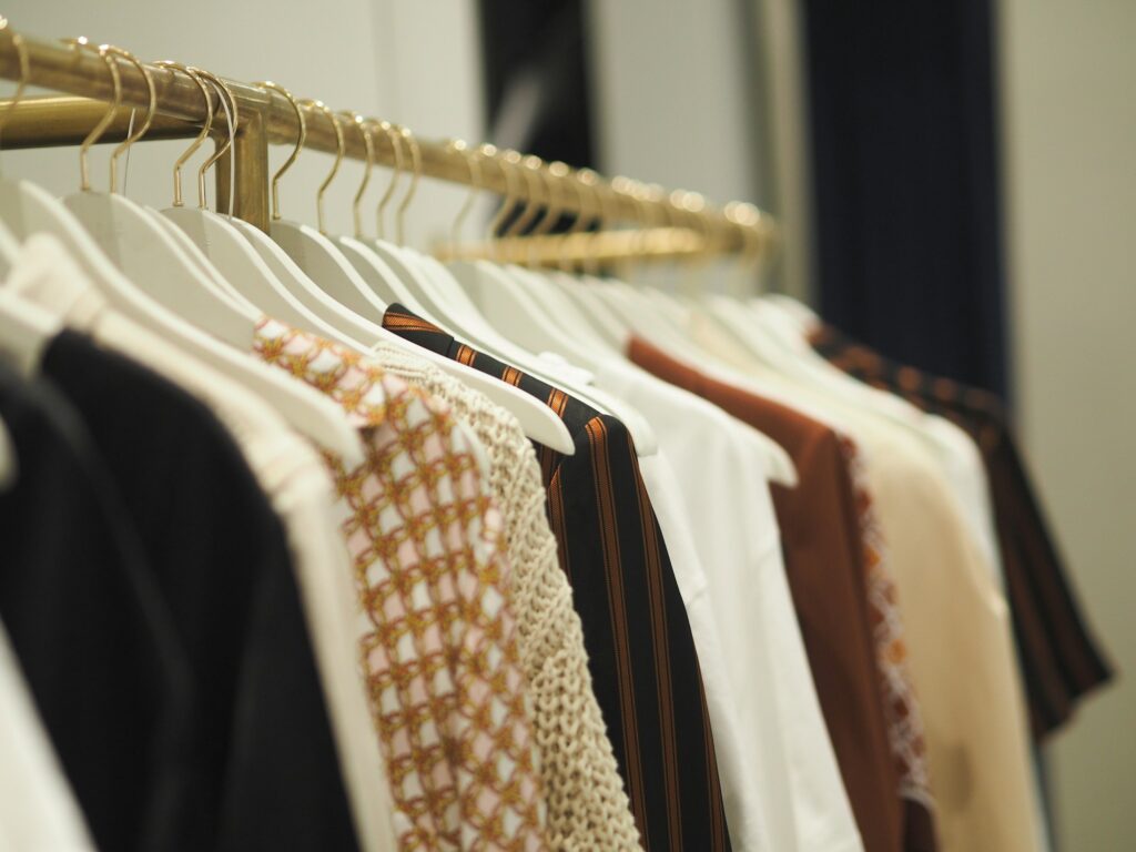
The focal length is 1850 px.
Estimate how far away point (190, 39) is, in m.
1.456
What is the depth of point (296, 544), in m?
0.917
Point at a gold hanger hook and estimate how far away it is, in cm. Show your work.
Position in the image: (104, 115)
Endpoints: (89, 191), (102, 44)
Size in the image = √((102 - 89)² + (191 - 44)²) = 148 px
Real size ≈ 9.0 cm
Depth = focal length · real size / size in the image = 1850 · 9.0 / 148 = 112.5 cm
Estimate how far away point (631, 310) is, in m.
1.663
